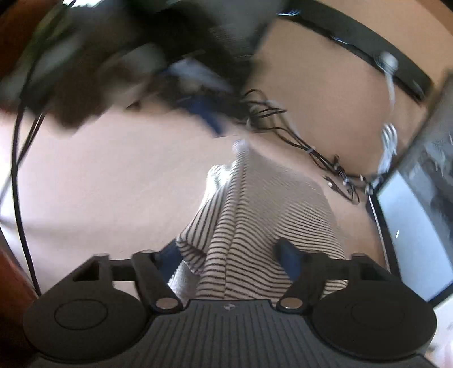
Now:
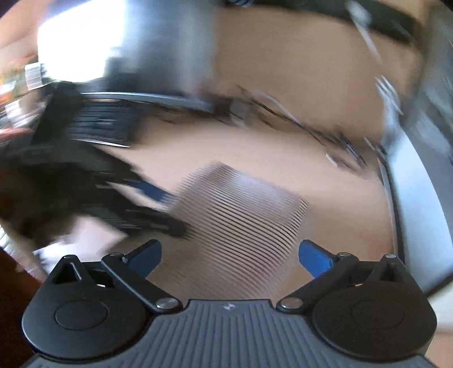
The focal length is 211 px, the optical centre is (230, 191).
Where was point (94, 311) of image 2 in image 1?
on the gripper
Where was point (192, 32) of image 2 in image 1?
hidden
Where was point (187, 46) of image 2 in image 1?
hidden
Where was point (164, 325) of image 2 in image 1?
on the gripper
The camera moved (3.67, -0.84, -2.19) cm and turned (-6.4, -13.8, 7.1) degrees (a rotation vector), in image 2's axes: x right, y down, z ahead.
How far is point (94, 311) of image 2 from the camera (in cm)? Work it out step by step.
Match in image 1: it moves with the camera, so can't triangulate
Depth ≈ 4.3 cm
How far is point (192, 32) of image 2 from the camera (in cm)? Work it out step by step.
Match in image 1: hidden, so can't triangulate
Depth ≈ 28.4 cm
